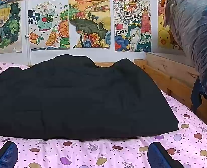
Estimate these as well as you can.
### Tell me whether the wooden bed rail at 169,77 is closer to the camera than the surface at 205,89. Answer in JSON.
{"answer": false}

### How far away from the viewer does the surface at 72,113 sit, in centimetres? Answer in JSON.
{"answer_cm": 28.3}

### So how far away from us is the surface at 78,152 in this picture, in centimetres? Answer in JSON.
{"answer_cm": 24.4}

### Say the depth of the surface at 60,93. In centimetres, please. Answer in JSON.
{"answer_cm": 30.0}

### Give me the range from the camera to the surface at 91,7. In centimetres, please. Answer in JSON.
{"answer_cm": 88.3}

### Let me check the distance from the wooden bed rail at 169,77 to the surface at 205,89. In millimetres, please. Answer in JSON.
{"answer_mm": 328}

